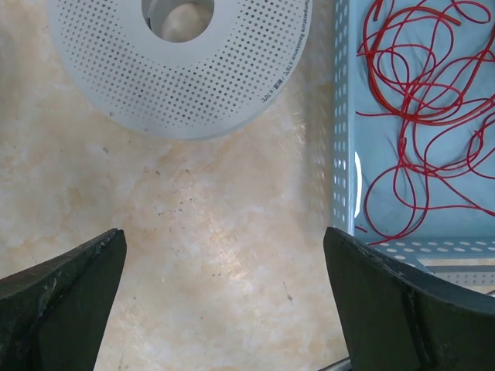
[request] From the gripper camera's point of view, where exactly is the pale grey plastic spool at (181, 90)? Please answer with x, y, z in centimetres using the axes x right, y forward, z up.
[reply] (-3.9, 25.5, 7.4)
